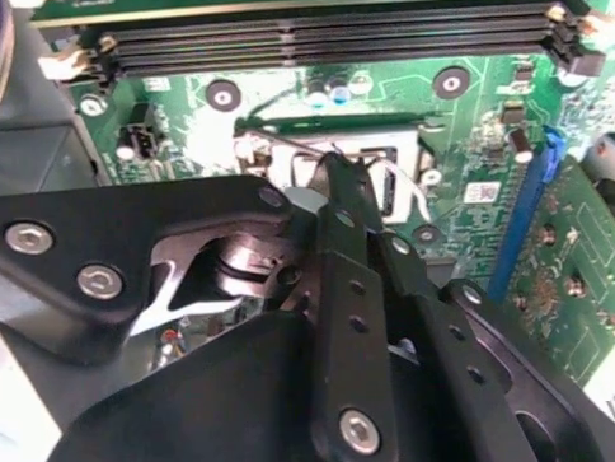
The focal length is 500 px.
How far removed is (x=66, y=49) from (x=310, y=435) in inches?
5.05

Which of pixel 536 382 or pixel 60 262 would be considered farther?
pixel 536 382

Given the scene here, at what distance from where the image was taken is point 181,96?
16.9 centimetres

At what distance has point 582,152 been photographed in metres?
0.19

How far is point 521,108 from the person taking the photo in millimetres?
174

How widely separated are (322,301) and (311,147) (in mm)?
101

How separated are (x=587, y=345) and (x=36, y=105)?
210 mm

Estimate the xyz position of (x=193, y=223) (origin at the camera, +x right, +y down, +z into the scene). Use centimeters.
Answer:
(-2.1, -0.1, 9.3)

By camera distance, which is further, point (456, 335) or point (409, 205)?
point (409, 205)

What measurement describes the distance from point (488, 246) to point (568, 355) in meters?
0.06

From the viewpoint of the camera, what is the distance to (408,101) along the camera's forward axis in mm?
173

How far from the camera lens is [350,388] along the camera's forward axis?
0.07 metres

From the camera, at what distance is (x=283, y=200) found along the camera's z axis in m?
0.11

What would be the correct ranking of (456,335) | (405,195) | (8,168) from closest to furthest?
(456,335)
(8,168)
(405,195)

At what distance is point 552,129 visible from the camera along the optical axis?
0.553 ft

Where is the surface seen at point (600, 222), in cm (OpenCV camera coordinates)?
(9.0, -0.3, 15.4)

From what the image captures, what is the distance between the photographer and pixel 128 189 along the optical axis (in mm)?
93

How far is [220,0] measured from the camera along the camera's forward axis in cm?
11.0

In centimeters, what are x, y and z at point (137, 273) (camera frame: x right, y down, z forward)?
(-2.6, 0.6, 7.7)

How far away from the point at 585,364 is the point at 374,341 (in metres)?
0.12

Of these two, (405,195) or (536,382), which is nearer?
(536,382)

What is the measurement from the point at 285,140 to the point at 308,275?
3.31 inches

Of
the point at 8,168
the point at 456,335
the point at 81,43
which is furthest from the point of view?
the point at 8,168
